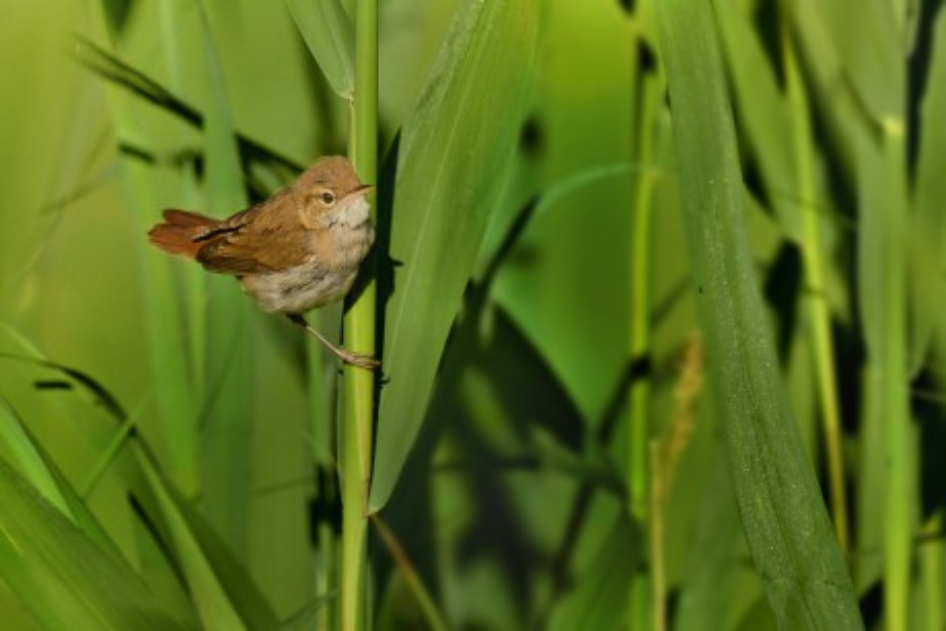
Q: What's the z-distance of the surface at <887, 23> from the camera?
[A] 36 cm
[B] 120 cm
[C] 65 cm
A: B
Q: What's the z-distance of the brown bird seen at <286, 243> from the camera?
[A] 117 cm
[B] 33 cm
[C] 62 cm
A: A
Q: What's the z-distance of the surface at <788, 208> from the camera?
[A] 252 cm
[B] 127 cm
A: B
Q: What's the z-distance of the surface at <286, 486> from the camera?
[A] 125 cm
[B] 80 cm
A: A
